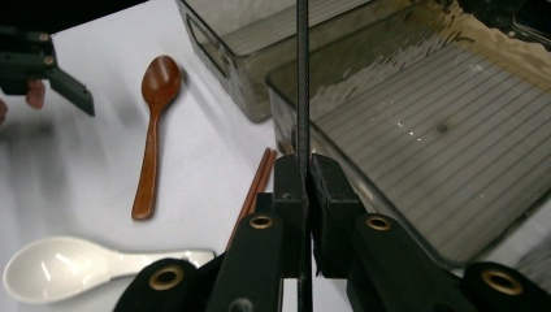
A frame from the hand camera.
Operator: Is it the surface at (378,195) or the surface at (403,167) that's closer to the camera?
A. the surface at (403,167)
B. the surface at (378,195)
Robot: B
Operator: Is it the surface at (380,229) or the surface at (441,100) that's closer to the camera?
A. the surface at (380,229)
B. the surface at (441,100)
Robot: A
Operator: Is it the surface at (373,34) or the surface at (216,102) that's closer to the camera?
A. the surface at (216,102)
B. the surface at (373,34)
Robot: B
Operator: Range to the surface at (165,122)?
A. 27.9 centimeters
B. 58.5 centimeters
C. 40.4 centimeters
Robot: A
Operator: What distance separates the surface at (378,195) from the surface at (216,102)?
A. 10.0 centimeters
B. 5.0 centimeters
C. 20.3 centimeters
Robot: C
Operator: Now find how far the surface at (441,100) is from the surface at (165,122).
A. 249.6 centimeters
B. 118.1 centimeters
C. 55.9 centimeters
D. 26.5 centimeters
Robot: D
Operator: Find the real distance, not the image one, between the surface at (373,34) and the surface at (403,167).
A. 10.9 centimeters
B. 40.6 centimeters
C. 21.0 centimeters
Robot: A
